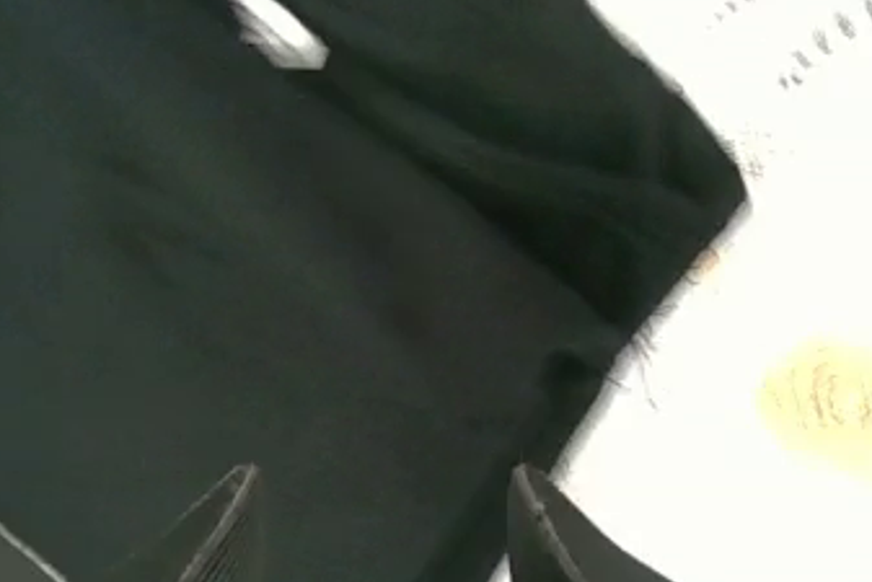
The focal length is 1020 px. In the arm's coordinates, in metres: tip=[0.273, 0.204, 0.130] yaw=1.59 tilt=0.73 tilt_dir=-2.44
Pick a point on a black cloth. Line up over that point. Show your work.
Black cloth: pixel (120, 257)
Going straight down, the gripper lands at: (625, 308)
Gap right in the image ~ -0.158 m
Gap up in the image ~ -0.005 m, after correcting for the viewing angle (in raw pixels, the point is above the landing spot)
Image right, in the arm's axes = (cos(yaw), sin(yaw)) = (cos(1.59), sin(1.59)) = (-0.019, 1.000)
Image up, in the arm's axes = (-sin(yaw), cos(yaw)) = (-1.000, -0.019)
Move = gap right * image right + gap up * image up = -0.158 * (-0.019, 1.000) + (-0.005) * (-1.000, -0.019) = (0.008, -0.158) m
Goal = tip + move = (0.273, 0.204) + (0.008, -0.158) = (0.281, 0.046) m
Length of the move = sqrt(0.008**2 + (-0.158)**2) = 0.158 m
Lined up before the move (within 0.02 m)? 0.158 >= 0.02, so no
